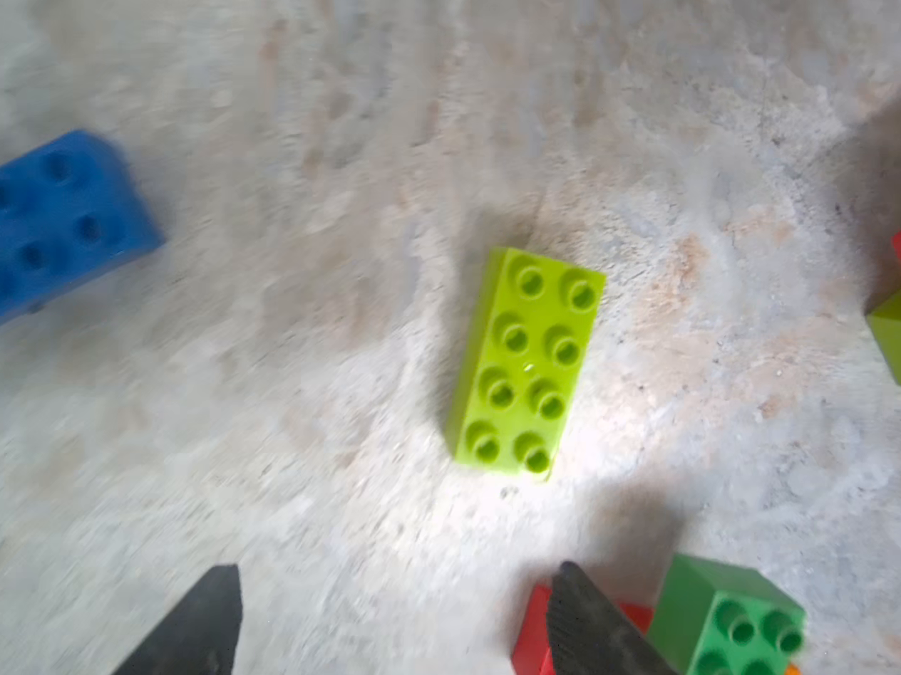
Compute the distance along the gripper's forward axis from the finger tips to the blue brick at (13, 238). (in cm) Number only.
5.1
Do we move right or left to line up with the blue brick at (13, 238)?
left
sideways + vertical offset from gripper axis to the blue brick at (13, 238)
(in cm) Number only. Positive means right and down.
-9.5, -4.9
